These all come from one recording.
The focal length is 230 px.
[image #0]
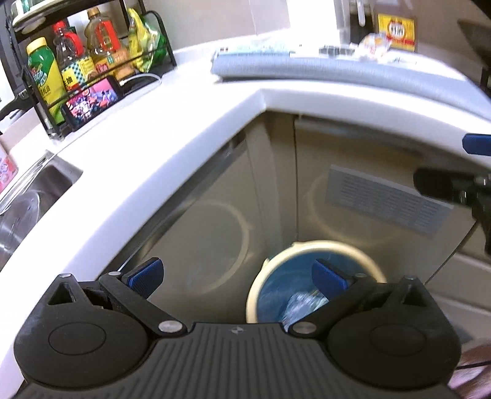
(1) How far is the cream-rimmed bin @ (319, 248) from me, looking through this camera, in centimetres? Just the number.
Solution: 48.1
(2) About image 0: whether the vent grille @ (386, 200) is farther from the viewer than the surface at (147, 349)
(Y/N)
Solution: Y
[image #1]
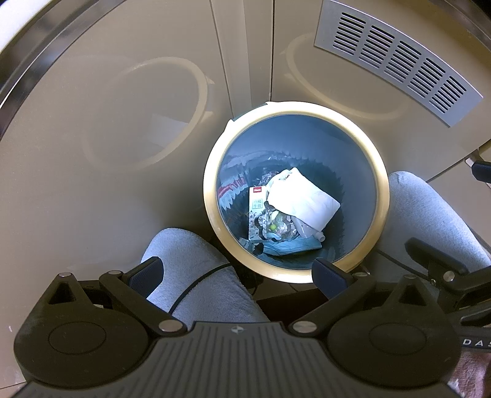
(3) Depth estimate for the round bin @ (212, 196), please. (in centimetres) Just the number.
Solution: 33.8
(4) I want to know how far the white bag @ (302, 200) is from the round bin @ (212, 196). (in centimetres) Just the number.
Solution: 24.8
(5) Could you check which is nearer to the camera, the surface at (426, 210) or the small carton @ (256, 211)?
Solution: surface at (426, 210)
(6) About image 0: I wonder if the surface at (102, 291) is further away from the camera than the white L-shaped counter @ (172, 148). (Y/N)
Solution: N
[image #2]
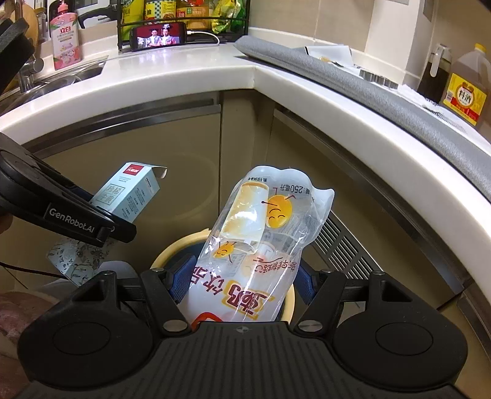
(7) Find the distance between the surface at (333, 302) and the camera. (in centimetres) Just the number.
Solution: 7.0
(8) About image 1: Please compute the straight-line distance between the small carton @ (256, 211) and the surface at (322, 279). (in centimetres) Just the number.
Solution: 42.7
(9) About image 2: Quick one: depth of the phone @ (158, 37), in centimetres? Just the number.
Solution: 49.6
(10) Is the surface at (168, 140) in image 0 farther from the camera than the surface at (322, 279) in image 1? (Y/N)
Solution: Y
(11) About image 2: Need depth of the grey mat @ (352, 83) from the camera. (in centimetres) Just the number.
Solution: 22.7
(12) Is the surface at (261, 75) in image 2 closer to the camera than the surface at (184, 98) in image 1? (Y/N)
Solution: N
